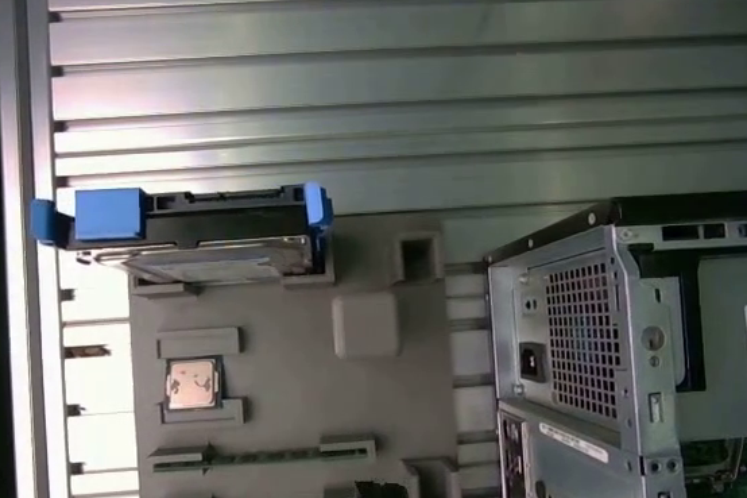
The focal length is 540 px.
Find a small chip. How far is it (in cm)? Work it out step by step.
Location: (192, 381)
Edge pixels: (165, 386), (219, 382)
Span in pixels = √((219 - 165)² + (386 - 382)²) = 54 px
Actual span ≈ 3.5 cm
Distance from the camera = focal length × actual span / span in pixels = 540 × 3.5 / 54 = 35.0 cm
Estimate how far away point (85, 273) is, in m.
0.369
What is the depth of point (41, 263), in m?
0.367
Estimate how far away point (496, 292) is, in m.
0.372
